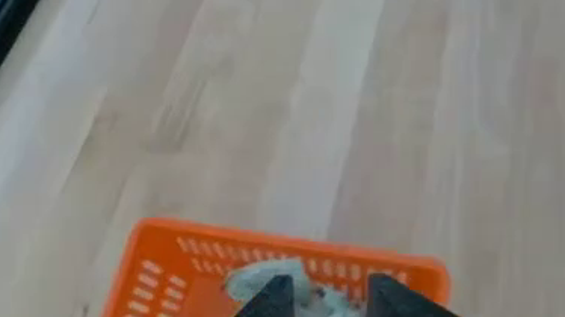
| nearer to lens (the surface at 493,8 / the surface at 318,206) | The surface at 318,206 |
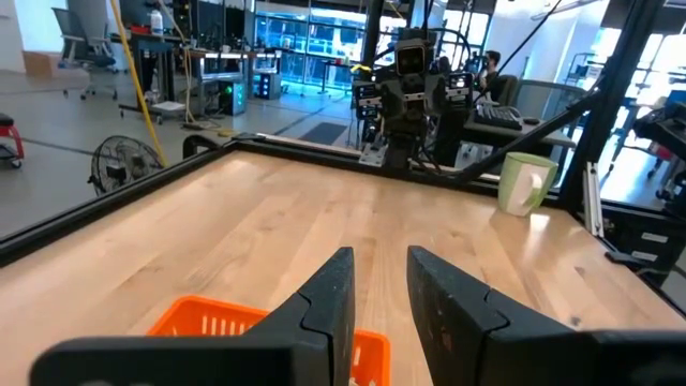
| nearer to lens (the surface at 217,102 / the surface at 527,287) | The surface at 527,287 |
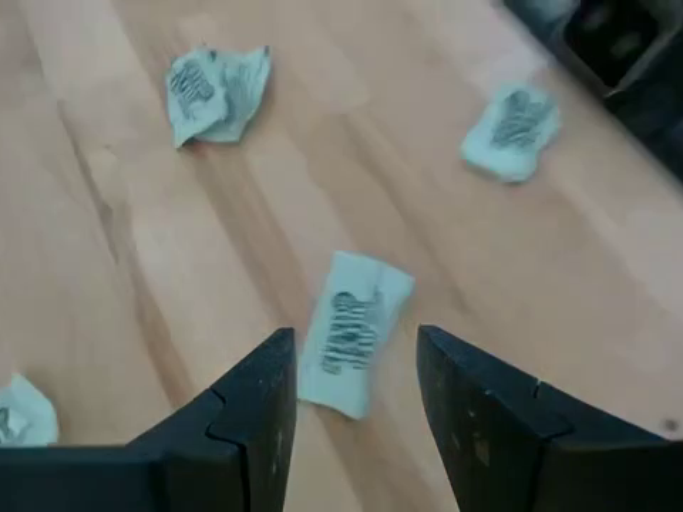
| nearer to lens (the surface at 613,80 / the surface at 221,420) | The surface at 221,420 |
